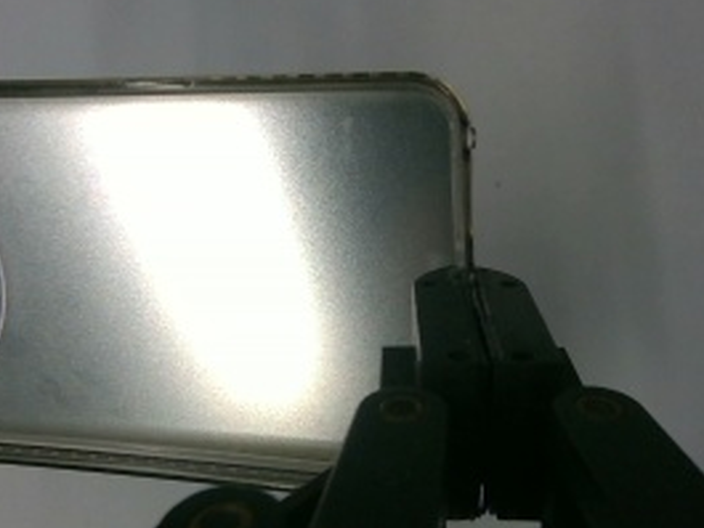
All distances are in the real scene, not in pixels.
Give me the direct distance from pixel column 636, row 232 to pixel column 81, row 70. Roughly is fine. 10 in.
Find the depth of pixel column 636, row 232. Roughly is fine. 6 in.
Estimate the distance between the camera and pixel column 506, row 380. Roughly is fine. 3 in.
is pixel column 81, row 70 nearer to camera compared to pixel column 373, row 200
(Y/N) N.
How far is pixel column 341, row 502 from where the picture was taken? Roughly is fine. 2 in.
